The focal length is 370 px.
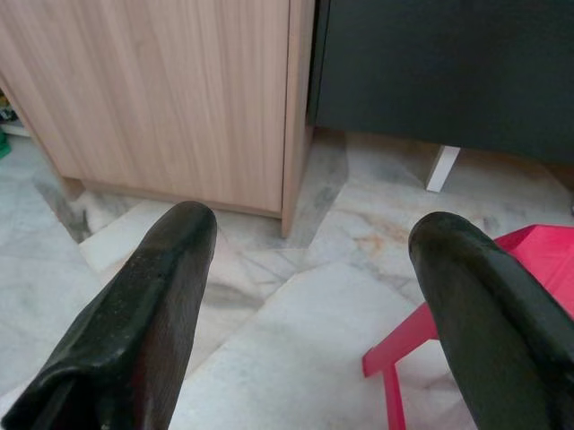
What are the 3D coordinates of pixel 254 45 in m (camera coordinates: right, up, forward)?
(-0.052, 0.253, 0.541)

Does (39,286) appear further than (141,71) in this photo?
Yes

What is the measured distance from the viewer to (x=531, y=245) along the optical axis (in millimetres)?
326

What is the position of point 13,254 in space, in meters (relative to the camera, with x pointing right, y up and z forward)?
(-0.617, -0.093, 0.804)

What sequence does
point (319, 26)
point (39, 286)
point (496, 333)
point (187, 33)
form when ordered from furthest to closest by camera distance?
1. point (39, 286)
2. point (319, 26)
3. point (187, 33)
4. point (496, 333)

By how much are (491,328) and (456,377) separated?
2.2 centimetres

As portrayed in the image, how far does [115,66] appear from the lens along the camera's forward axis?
614 mm

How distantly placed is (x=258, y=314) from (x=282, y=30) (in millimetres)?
521

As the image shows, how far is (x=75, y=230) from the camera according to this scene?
856 millimetres

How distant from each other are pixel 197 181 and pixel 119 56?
0.279m

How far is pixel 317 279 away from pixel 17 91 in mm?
708

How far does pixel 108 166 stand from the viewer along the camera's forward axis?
0.801m

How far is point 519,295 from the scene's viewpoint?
6.4 centimetres

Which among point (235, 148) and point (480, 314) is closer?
point (480, 314)

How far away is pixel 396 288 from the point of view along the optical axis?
790 mm

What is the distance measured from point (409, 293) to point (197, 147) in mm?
540

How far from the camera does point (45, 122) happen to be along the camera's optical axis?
2.426ft

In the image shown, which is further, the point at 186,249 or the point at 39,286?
the point at 39,286

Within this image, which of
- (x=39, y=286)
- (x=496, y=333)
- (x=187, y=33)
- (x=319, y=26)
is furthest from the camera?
(x=39, y=286)

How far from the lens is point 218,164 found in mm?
736

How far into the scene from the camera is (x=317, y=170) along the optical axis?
1.047 meters

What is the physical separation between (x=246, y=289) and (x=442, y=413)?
1.413 feet

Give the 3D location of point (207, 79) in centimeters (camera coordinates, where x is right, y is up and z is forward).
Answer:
(-13.4, 22.3, 59.9)
